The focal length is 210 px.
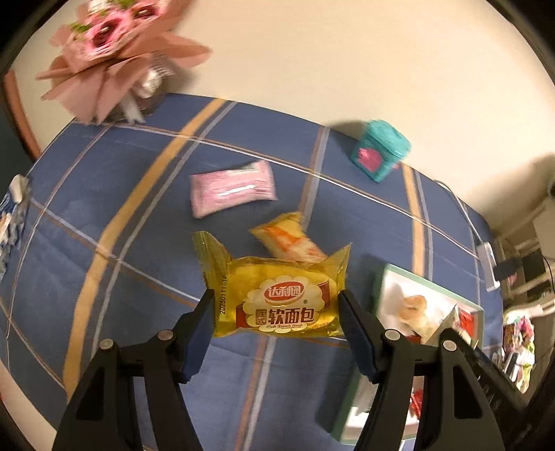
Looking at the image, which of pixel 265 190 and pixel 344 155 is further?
pixel 344 155

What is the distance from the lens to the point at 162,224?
24.4 cm

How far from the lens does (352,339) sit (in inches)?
3.27

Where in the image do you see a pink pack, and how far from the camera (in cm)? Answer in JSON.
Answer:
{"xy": [232, 189], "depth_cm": 24.9}

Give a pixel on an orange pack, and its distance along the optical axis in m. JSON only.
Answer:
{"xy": [290, 239], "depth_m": 0.225}

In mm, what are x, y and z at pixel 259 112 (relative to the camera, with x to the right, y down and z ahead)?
(-34, -256, 379)

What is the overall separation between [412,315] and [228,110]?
0.47 meters

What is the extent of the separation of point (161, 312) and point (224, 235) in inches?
4.68

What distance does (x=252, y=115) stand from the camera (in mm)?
370

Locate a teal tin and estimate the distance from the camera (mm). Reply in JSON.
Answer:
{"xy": [380, 151], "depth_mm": 303}

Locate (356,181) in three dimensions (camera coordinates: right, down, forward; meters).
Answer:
(0.138, -0.098, 0.341)

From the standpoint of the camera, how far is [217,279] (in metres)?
0.11

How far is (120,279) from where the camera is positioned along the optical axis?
0.20m

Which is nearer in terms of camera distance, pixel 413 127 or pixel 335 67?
pixel 335 67

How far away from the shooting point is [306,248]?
0.728ft

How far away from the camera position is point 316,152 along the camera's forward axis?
35.2 centimetres

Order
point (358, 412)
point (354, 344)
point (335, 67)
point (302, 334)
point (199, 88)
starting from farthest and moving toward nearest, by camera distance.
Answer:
point (199, 88) → point (335, 67) → point (358, 412) → point (302, 334) → point (354, 344)

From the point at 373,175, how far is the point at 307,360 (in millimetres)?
318

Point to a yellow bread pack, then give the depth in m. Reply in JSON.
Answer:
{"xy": [278, 298], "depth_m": 0.103}

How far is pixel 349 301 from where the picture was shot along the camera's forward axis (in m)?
0.09

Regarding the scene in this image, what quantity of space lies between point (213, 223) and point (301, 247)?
114mm

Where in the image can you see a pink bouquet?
(114, 59)
